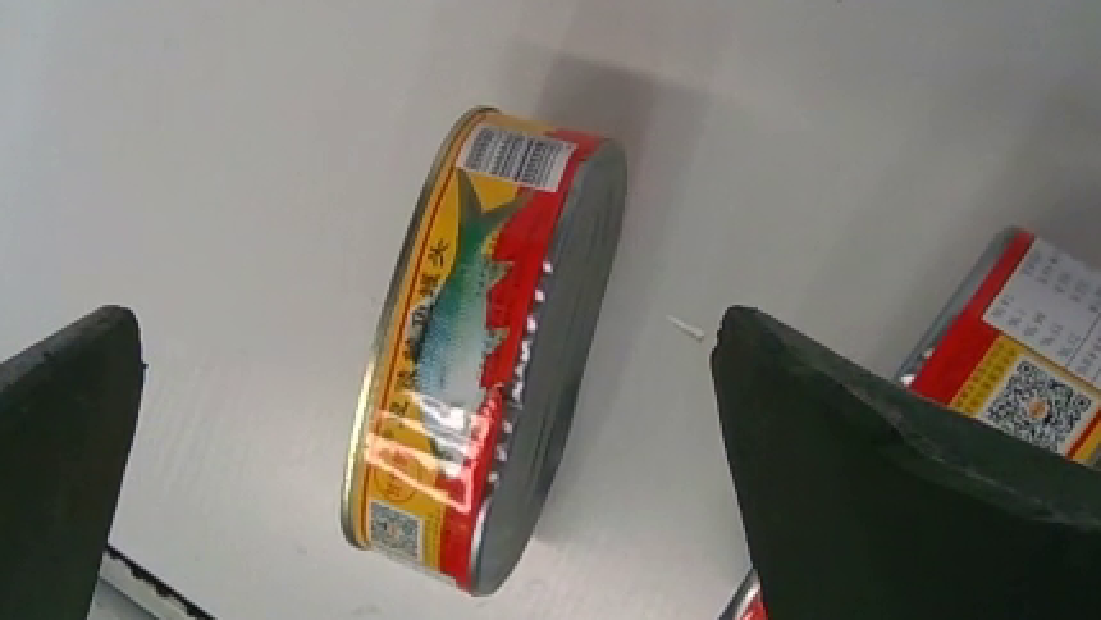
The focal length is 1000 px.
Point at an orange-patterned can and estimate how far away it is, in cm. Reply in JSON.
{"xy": [472, 377], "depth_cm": 27.8}
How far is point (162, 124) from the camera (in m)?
0.414
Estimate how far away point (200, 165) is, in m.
0.405
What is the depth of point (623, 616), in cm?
32.3
